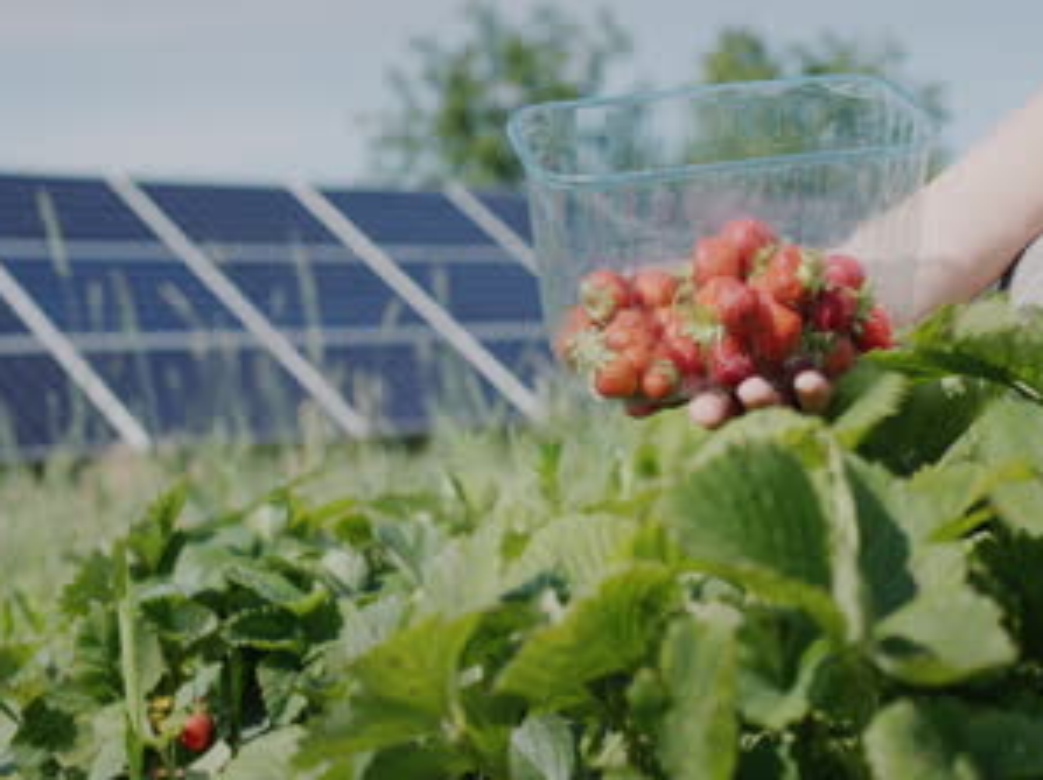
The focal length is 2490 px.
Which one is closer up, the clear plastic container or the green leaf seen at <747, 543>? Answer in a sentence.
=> In this photo, of the clear plastic container and the green leaf seen at <747, 543>, the one closer to the camera is the green leaf.
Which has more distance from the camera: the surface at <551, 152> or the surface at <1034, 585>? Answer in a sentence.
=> For the surface at <1034, 585> versus the surface at <551, 152>, the deeper object is the surface at <551, 152>.
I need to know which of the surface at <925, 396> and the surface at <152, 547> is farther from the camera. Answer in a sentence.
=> Between the surface at <925, 396> and the surface at <152, 547>, the one lying at greater depth is the surface at <152, 547>.
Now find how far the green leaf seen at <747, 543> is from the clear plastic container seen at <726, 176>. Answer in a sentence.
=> In the real scene, the clear plastic container seen at <726, 176> and the green leaf seen at <747, 543> are separated by 374 mm, point to point.
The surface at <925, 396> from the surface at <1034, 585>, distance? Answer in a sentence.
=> The Euclidean distance from the surface at <925, 396> to the surface at <1034, 585> measures 152 mm.
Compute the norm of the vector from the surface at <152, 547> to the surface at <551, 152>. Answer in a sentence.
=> The surface at <551, 152> lies at a distance from the surface at <152, 547> of about 297 mm.
